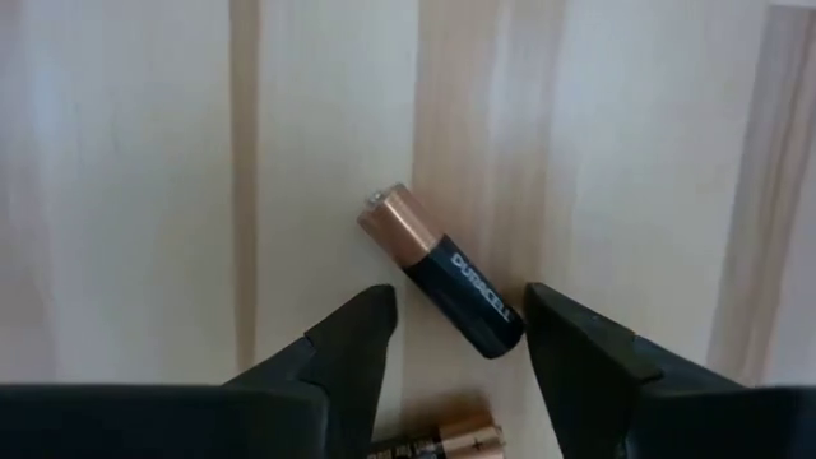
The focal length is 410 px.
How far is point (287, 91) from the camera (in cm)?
9.2
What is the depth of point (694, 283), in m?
0.106
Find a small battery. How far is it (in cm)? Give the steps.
Location: (395, 218)
Opposite edges: (423, 290), (463, 252)
Apparent span = sqrt((463 - 423)**2 + (290 - 252)**2) = 55 px
Actual span ~ 1.2 cm
Depth = focal length * actual span / apparent span = 410 * 1.2 / 55 = 8.9 cm
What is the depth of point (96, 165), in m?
0.092
